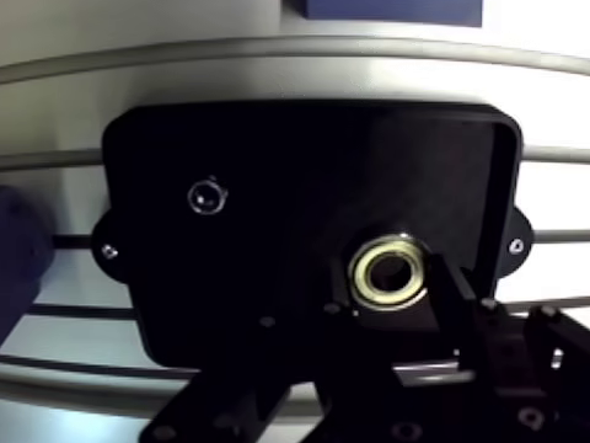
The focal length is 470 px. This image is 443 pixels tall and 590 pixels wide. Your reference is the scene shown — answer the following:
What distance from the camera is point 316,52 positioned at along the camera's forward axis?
21.0cm

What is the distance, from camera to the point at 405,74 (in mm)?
211

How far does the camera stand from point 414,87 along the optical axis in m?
0.21

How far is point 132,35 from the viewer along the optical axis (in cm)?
20.2

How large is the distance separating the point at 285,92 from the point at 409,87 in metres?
0.06

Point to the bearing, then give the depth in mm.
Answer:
(392, 268), 179 mm

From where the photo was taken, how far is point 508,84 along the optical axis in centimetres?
21.1

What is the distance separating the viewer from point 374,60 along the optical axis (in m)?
0.21

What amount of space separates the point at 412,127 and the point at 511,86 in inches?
2.29

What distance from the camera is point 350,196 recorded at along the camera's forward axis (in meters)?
0.23

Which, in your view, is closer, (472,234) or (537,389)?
(537,389)

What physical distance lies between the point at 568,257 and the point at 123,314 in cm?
27.7

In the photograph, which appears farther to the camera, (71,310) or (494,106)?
(71,310)

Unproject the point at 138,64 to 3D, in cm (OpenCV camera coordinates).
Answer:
(-7.6, -7.6, 21.0)

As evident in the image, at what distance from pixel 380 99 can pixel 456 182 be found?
56 mm

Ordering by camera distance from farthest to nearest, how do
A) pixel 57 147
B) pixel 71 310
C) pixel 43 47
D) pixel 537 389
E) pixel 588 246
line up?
pixel 71 310 → pixel 588 246 → pixel 57 147 → pixel 43 47 → pixel 537 389

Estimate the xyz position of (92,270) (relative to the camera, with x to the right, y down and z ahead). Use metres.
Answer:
(-0.119, 0.028, 0.259)

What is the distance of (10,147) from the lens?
0.23 metres
